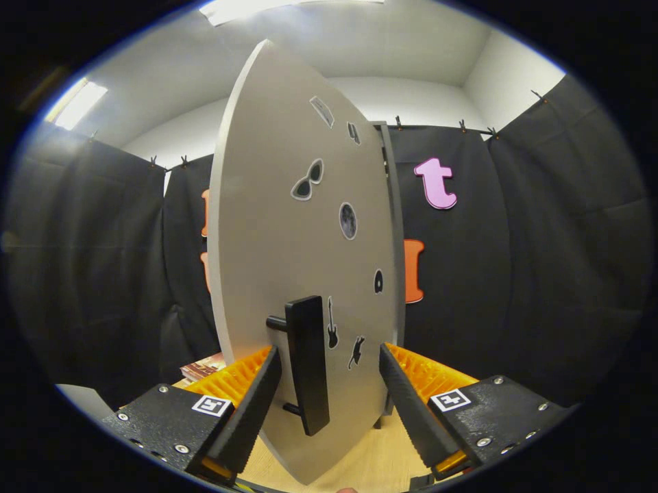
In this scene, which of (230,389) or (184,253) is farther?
(184,253)

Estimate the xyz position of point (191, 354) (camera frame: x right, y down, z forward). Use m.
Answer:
(-0.727, 0.642, 0.888)

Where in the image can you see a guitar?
(332, 325)

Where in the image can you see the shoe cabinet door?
(288, 226)

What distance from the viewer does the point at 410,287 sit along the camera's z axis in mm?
913

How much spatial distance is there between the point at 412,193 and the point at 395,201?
589 millimetres

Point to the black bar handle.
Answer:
(306, 363)

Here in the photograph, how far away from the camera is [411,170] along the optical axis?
0.938 m

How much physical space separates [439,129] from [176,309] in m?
1.739

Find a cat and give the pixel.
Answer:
(356, 352)

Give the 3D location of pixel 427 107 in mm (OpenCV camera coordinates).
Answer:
(573, -944, 981)

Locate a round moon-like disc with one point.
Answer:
[349,220]

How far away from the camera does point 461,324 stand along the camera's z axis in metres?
0.837

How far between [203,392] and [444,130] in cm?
132.3

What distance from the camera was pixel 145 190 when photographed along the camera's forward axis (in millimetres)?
915

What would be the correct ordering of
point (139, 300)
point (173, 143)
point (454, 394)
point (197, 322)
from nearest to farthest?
point (454, 394), point (139, 300), point (197, 322), point (173, 143)

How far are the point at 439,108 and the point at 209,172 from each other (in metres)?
1.374

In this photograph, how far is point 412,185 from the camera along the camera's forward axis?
3.065 ft

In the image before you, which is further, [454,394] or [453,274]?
[453,274]

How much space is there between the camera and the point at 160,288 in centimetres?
90.0

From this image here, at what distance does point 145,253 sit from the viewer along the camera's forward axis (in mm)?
877

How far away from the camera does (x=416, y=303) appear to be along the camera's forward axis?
901 mm
